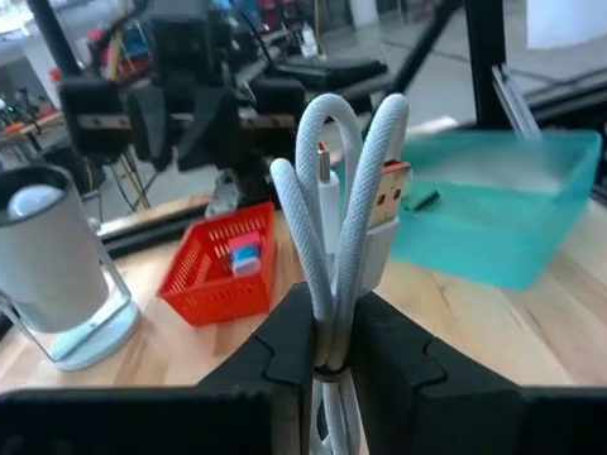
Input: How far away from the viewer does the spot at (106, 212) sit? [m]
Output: Estimated at 3.213 m.
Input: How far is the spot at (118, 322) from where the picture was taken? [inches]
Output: I'd estimate 18.0 in.
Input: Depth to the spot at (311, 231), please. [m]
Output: I'd say 0.077 m.
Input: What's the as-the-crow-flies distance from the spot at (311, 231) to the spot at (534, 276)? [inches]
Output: roughly 12.9 in
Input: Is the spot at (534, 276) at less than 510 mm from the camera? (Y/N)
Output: Y.
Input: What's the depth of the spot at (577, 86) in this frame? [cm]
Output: 63.2 cm, roughly.
